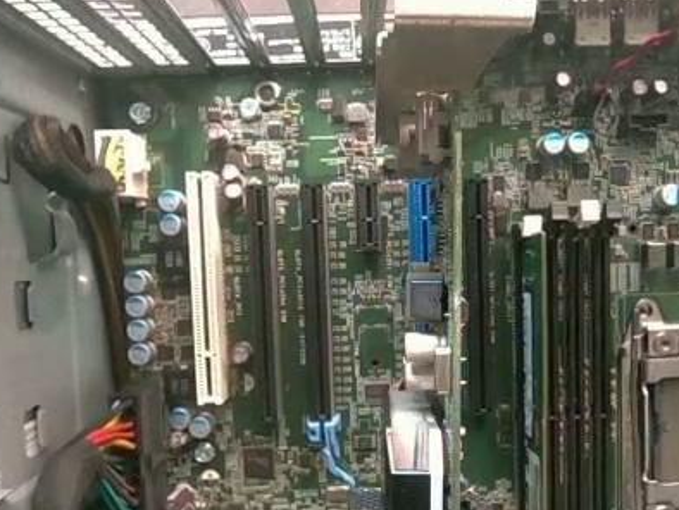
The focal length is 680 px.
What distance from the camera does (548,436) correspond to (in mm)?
255

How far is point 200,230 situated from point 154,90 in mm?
58

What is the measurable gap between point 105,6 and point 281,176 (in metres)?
0.09

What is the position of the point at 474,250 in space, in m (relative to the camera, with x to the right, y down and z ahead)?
(0.052, -0.001, 0.257)

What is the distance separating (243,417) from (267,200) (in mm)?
85

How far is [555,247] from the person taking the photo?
0.25 metres

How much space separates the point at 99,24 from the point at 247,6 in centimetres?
4.6

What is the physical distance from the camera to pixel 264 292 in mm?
262

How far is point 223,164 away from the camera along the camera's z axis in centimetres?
26.5

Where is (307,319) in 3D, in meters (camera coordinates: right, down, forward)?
(-0.012, 0.025, 0.263)

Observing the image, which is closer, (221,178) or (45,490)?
(45,490)

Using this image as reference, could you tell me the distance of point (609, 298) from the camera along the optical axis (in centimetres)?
25.5

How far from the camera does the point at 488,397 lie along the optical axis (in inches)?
10.08

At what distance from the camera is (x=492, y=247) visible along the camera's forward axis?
0.858ft

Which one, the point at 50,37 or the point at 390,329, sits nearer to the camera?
the point at 50,37

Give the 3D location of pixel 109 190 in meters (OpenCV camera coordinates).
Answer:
(-0.072, -0.020, 0.221)

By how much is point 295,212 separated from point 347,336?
0.170ft

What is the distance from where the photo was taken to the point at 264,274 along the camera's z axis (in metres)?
0.26

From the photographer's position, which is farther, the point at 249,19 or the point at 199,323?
the point at 199,323

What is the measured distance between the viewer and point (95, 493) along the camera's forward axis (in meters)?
0.22

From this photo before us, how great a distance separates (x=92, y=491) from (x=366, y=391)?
0.10 metres
